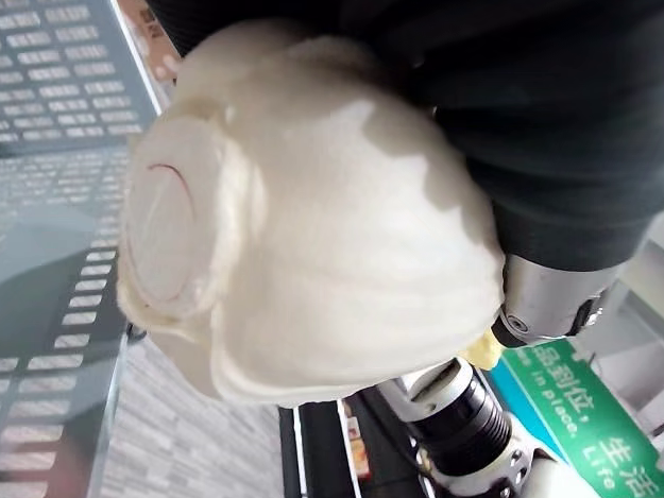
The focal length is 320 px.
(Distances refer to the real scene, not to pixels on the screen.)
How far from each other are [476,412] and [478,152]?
0.209 m

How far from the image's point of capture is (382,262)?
2.92 inches

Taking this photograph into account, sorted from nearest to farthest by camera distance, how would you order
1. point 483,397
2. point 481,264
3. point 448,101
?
point 448,101, point 481,264, point 483,397

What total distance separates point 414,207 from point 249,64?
49 mm

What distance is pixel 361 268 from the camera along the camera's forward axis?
7.3 centimetres

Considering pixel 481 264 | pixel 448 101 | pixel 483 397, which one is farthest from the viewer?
pixel 483 397

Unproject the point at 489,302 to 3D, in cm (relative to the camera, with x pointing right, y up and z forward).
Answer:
(4.2, -1.4, 8.5)

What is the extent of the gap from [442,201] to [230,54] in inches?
2.26

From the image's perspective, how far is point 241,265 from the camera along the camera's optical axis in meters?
0.074

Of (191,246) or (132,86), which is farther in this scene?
(132,86)

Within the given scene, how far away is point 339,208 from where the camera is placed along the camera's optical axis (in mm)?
72

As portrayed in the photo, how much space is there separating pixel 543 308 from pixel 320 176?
7.0 cm

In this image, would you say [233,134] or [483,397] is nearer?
[233,134]

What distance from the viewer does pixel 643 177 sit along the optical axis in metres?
0.050

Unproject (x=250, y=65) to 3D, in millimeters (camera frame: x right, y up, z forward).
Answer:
(-18, 40, 73)

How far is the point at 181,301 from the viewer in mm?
79

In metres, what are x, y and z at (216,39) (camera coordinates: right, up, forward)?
(-0.026, 0.048, 0.076)

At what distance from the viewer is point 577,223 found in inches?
2.41

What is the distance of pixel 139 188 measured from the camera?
8.3cm

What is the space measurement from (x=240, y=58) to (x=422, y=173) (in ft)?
0.156

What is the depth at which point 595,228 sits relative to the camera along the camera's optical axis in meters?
0.062

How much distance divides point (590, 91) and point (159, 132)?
0.085 metres

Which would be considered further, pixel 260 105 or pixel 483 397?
pixel 483 397
